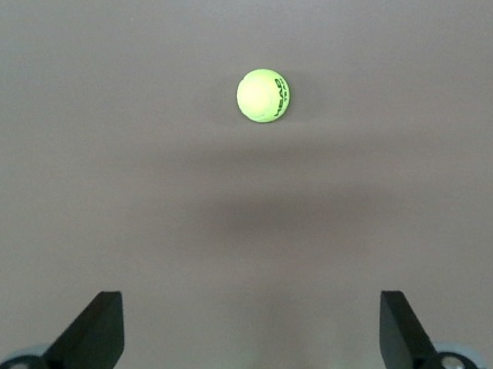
### How far away from the viewer does the yellow-green tennis ball near (263, 93) sit? Tell me briefly.
Maybe 53cm.

### The yellow-green tennis ball near (263, 93): how wide? Tell me briefly.
Approximately 6cm.

